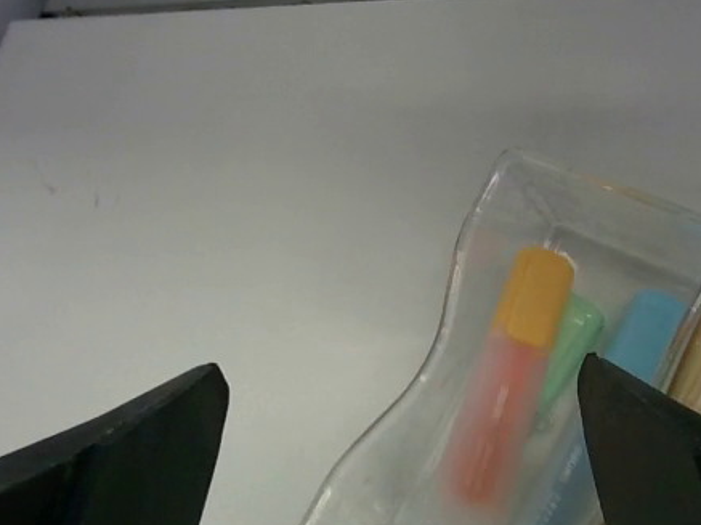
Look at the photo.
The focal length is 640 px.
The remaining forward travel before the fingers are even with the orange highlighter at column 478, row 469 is 1.0in.
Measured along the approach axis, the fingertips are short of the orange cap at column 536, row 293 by 2.7in.
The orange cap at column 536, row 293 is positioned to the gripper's right.
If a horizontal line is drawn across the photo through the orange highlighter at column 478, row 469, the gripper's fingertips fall above it.
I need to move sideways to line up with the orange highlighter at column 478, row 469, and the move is 1.1in right.
